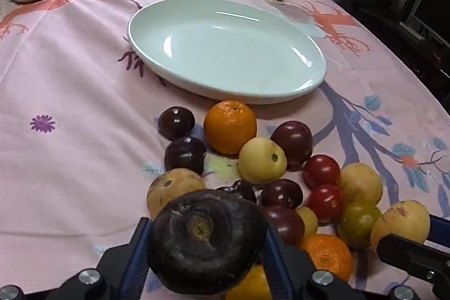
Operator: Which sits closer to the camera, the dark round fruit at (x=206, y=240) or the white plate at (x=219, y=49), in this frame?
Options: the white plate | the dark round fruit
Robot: the dark round fruit
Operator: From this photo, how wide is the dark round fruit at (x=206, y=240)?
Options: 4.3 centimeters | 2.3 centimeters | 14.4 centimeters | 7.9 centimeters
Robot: 4.3 centimeters
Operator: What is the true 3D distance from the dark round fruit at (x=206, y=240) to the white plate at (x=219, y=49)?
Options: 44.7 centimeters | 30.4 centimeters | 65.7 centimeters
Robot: 30.4 centimeters
